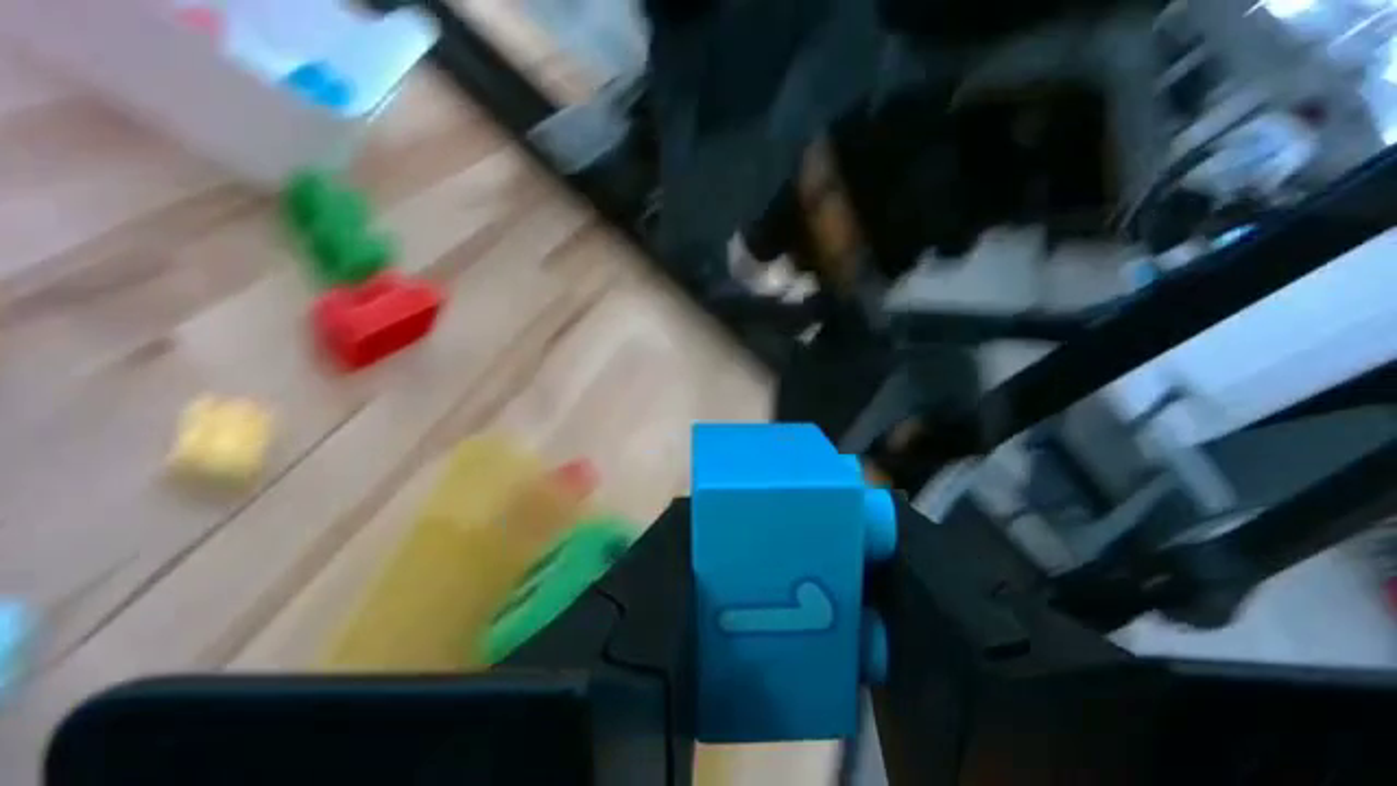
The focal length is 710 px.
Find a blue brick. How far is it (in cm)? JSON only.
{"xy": [778, 588], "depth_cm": 8.1}
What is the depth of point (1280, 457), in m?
1.840
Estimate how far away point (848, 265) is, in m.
0.211
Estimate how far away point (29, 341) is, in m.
0.303
